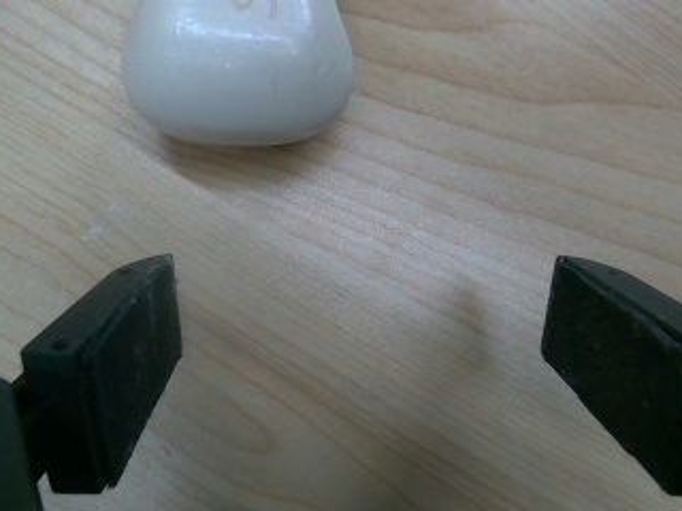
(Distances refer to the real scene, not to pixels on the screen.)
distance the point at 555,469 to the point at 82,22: 16.7 cm
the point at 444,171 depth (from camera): 12.3 cm
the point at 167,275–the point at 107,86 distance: 6.4 cm
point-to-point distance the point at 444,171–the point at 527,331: 4.6 cm
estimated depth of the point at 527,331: 11.9 cm
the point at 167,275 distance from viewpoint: 8.7 cm
